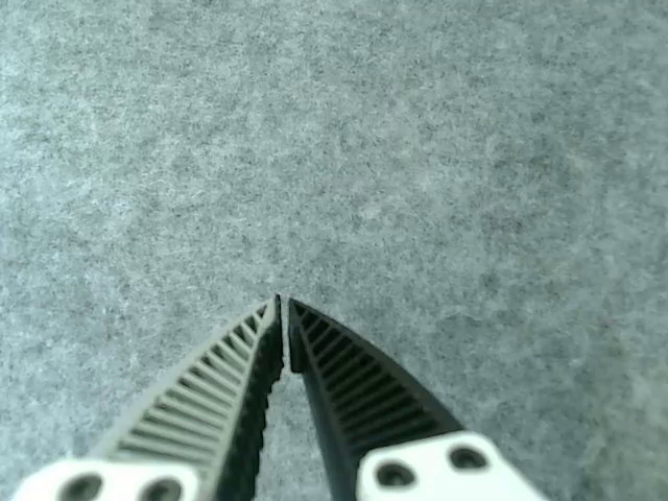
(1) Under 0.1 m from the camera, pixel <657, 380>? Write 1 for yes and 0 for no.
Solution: 0
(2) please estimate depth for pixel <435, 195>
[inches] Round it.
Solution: Approximately 6 in.
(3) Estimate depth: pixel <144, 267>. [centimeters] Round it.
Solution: Approximately 16 cm.
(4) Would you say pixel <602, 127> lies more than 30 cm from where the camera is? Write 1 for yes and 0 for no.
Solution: 0
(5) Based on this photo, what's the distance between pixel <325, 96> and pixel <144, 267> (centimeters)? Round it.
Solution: Approximately 9 cm.
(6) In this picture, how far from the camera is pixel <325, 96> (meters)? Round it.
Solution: Approximately 0.17 m.
